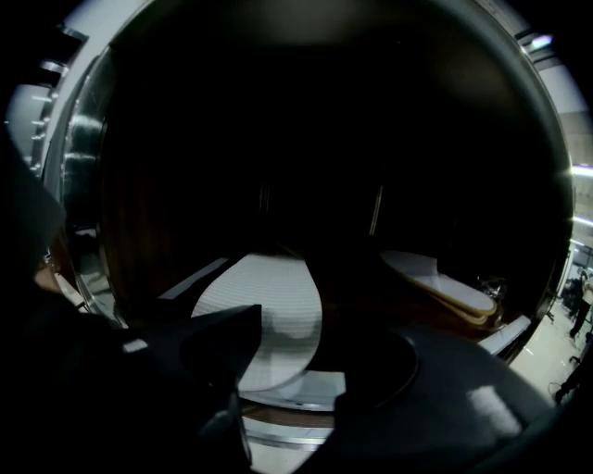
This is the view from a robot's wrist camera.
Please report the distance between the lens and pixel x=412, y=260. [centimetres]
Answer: 23.8 cm.
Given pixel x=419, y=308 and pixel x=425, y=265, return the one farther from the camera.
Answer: Pixel x=425, y=265.
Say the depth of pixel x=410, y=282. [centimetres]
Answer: 21.4 cm.
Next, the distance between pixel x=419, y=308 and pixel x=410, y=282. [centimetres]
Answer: 6.9 cm.
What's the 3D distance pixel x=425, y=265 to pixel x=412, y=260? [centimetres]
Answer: 3.0 cm.
